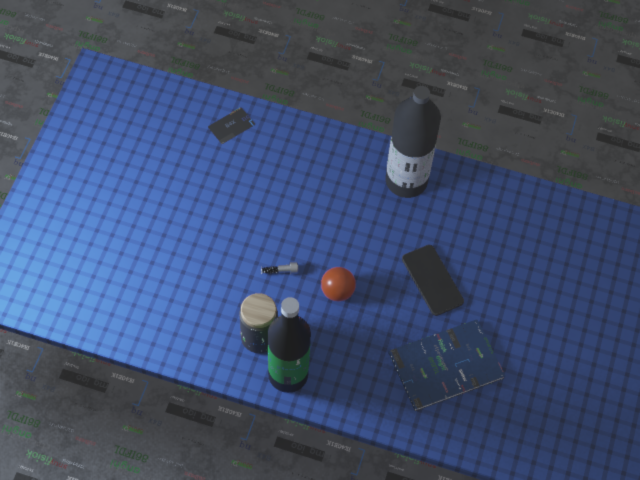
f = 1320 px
[request] How far into the scene is the bottle at (412,144), counting from the camera?
A: 8.2 feet B: 4.4 feet
[reply] A
[request] How far away from the viewer does the card at (231,125) sit?
A: 14.3 feet B: 9.0 feet C: 22.6 feet D: 5.7 feet
[reply] B
[request] How far is the point at (190,366) from me, looking through this camera?
A: 24.3 feet B: 14.1 feet C: 8.2 feet
[reply] C
[request] Depth reading at the jar at (256,321)?
A: 24.6 feet B: 13.9 feet C: 7.9 feet
[reply] C
